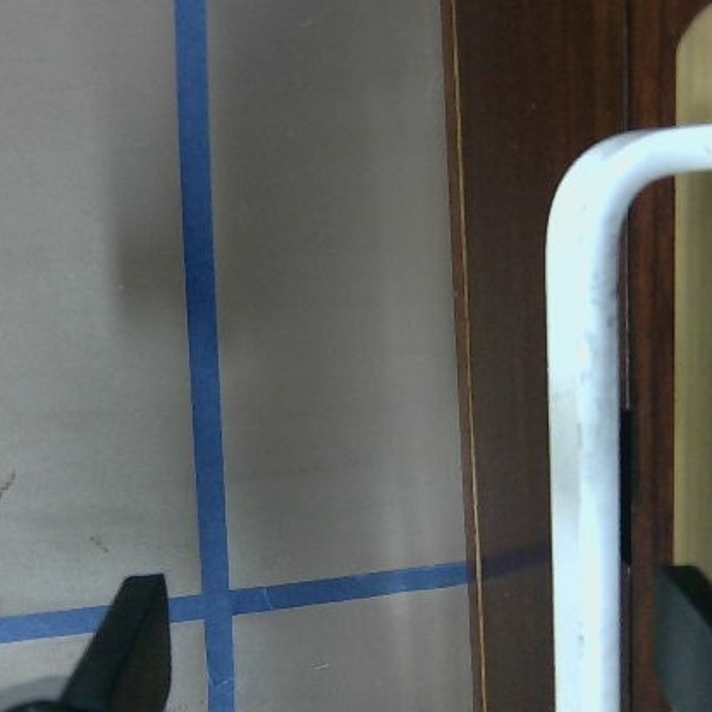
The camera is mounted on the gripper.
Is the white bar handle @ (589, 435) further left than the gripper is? No
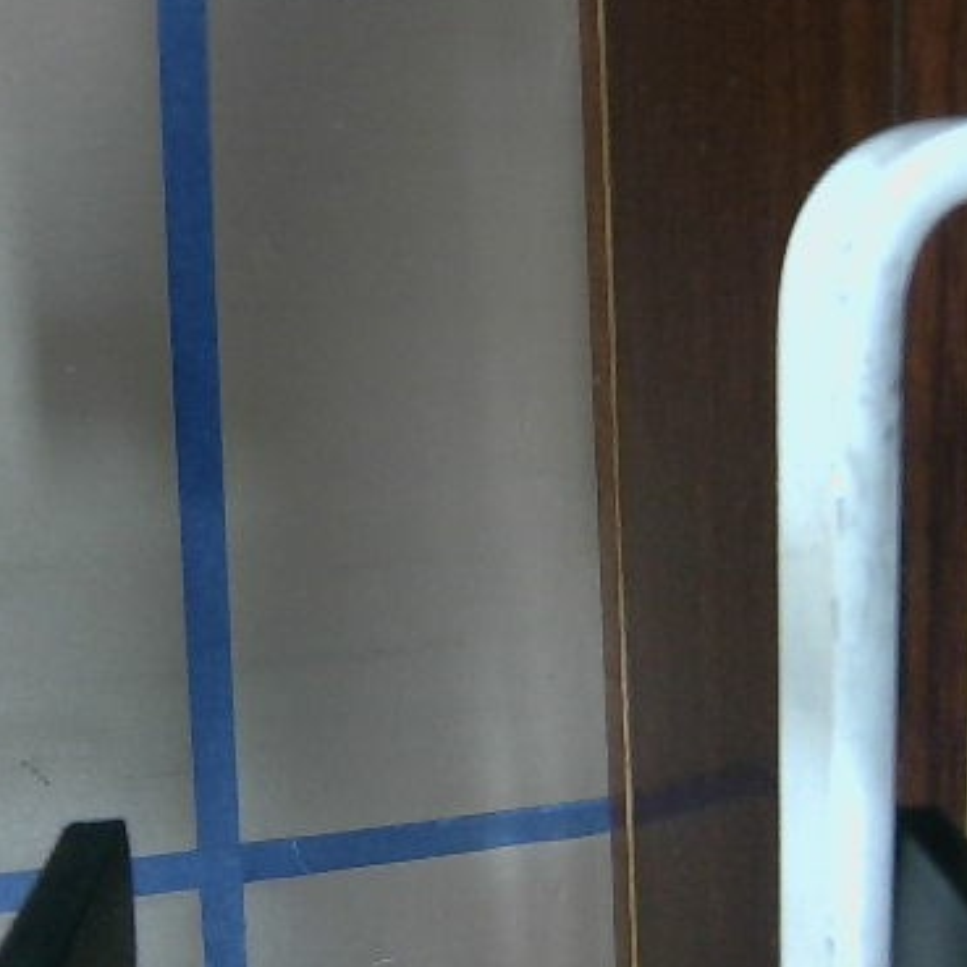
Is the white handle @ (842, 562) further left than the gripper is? No
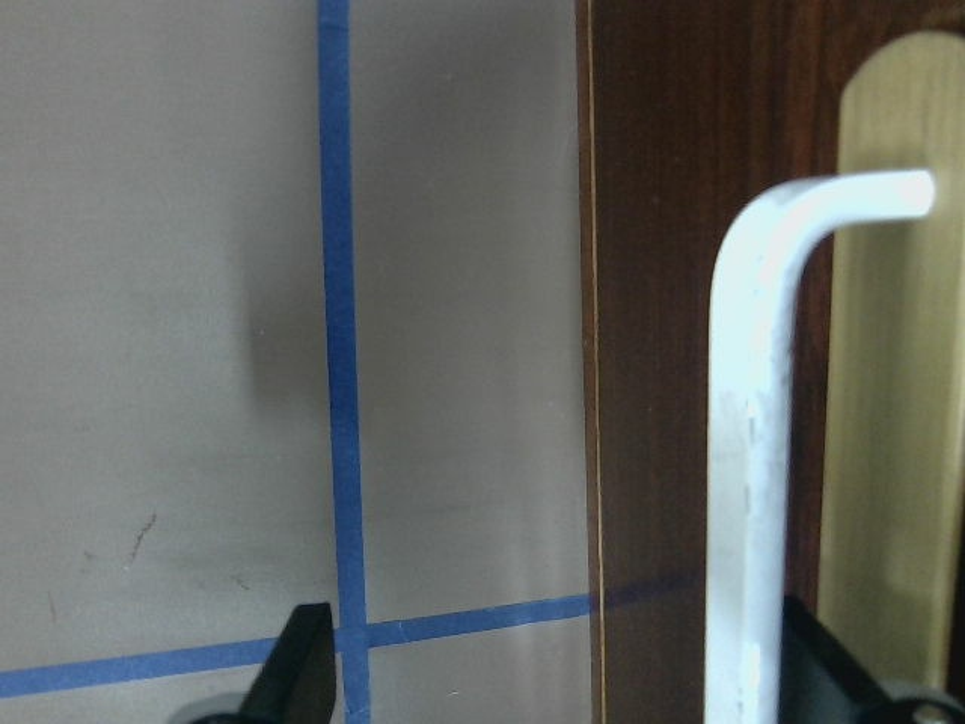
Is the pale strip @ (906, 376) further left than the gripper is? No
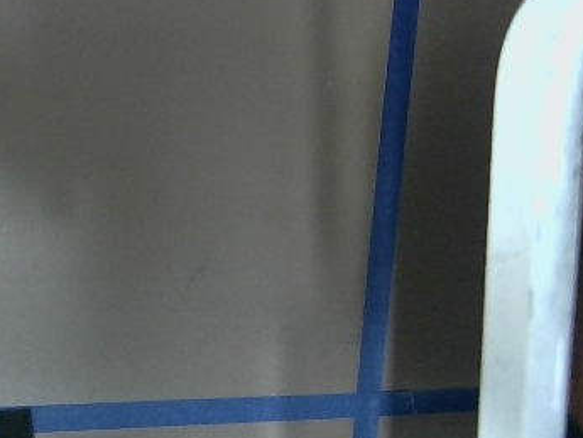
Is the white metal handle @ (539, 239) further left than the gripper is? No
